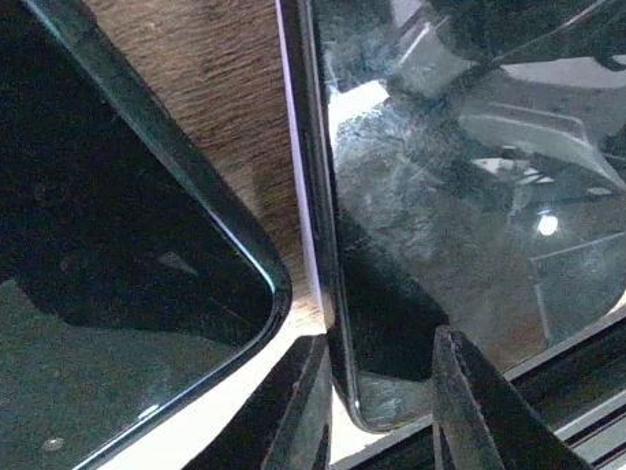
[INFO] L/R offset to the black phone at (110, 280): left: 0.038 metres
